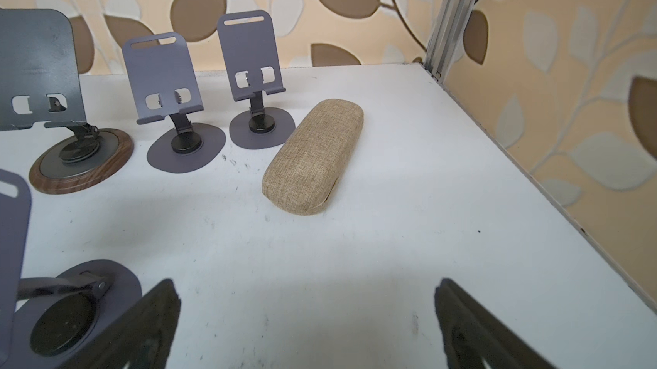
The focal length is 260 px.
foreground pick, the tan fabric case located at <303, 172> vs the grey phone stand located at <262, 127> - the tan fabric case
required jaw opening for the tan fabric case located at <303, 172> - 0.061 m
